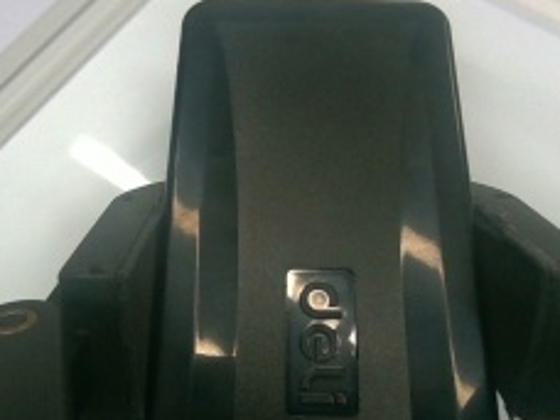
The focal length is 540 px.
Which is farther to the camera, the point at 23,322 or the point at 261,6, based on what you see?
the point at 261,6

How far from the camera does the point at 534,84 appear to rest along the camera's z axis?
13.2cm

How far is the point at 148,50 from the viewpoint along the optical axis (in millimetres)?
137

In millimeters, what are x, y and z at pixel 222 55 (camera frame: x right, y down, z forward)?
(-9, -25, 88)

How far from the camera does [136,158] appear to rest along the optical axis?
0.412 ft

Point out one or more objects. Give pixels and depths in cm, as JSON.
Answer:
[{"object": "glossy black board eraser", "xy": [318, 180], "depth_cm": 8.0}]

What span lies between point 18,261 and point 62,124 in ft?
0.115

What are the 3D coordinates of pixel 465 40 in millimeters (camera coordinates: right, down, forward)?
(47, -43, 137)

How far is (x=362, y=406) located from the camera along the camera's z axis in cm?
6.8

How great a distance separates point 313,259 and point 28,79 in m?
0.096

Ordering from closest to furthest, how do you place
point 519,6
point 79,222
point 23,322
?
1. point 23,322
2. point 79,222
3. point 519,6

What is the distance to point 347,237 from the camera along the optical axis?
3.06 inches

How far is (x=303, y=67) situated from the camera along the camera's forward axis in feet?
0.285

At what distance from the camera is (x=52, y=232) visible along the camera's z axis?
11.8 cm

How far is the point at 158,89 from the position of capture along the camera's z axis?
0.133 meters

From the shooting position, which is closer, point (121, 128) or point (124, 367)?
point (124, 367)

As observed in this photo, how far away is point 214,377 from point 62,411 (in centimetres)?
2.3
